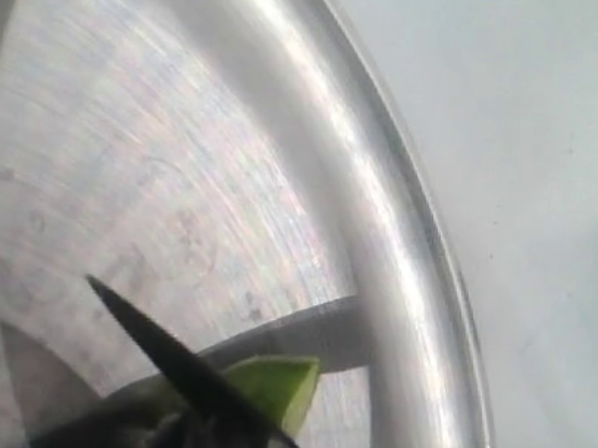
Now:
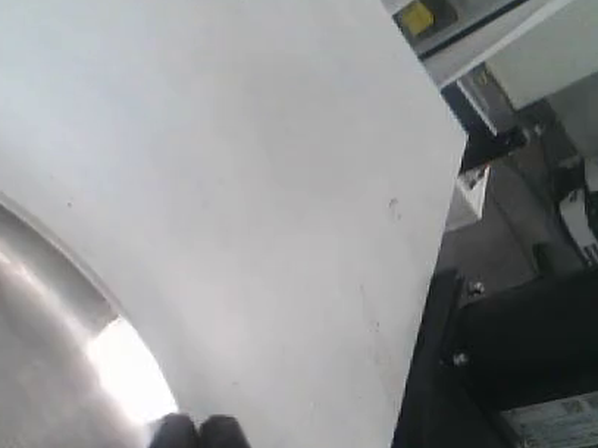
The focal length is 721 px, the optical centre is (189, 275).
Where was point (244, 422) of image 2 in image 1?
[493, 305]
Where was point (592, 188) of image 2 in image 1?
out of view
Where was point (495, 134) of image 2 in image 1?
out of view
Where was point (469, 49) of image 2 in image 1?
out of view
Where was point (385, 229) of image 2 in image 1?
out of view
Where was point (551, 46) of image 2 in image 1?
out of view
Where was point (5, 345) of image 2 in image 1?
[246, 154]
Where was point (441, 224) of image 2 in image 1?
out of view
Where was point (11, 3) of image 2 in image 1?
out of view
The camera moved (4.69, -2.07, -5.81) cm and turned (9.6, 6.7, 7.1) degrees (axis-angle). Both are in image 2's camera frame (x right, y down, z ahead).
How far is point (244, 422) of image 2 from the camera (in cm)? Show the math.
Match in image 1: (493, 305)
Lens distortion: small
Without the rotation = (493, 305) rotated by (-9.6, -6.7, -7.1) degrees = (411, 392)
Parallax in x = 411 - 244 = 167 px
Pixels from centre = 411 - 189 = 222 px
Depth = (focal length * move right - pixels from centre * move ahead) / parallax = (721 * 4.69 - 222 * (-5.81)) / 167 = (3381.49 - (-1289.82)) / 167 = 4671.31 / 167 = 28.0 cm
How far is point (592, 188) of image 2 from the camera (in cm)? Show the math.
Match in image 1: out of view, so can't triangulate
Estimated depth: about 335.3 cm
